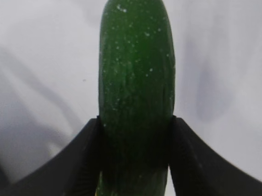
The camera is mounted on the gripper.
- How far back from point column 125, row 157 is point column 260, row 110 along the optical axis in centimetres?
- 13.4 cm.
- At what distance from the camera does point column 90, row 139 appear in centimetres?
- 9.4 cm.
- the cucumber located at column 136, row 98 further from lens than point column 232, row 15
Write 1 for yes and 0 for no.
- 0
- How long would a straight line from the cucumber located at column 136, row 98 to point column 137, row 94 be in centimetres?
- 0.2 cm.
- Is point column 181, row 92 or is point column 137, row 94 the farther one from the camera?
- Point column 181, row 92.
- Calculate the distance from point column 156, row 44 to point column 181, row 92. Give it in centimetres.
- 15.9 cm.
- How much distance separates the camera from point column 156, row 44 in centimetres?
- 10.3 cm.
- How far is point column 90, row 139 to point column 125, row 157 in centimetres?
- 2.4 cm.
